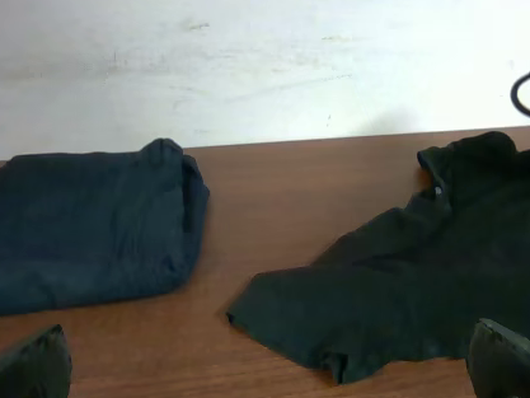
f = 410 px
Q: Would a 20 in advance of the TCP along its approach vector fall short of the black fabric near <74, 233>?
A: No
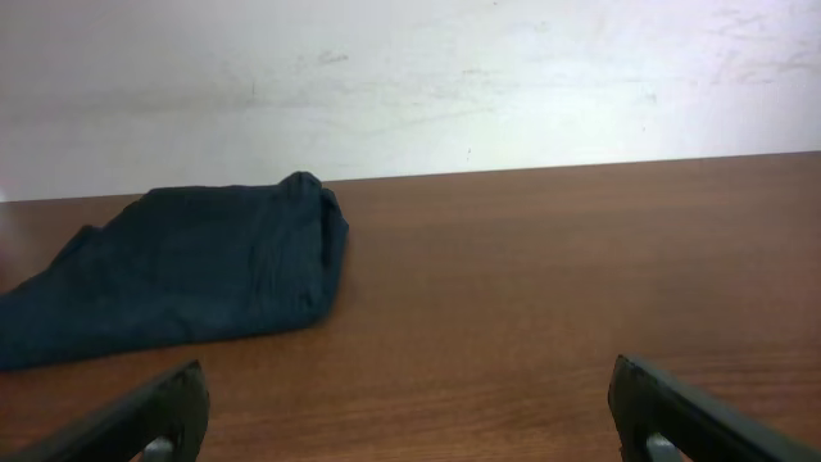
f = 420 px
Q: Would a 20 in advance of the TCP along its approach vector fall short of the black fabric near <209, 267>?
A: No
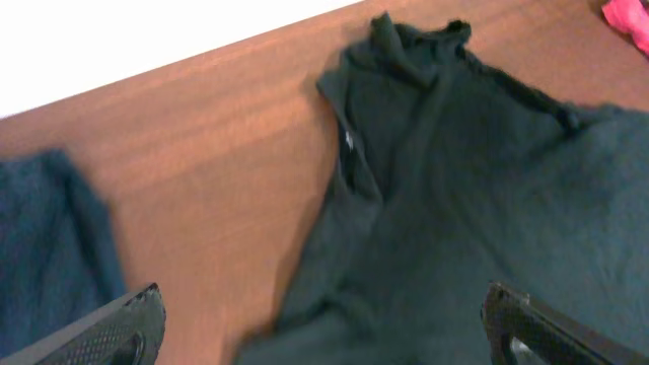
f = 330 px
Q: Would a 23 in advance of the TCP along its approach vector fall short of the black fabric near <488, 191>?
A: No
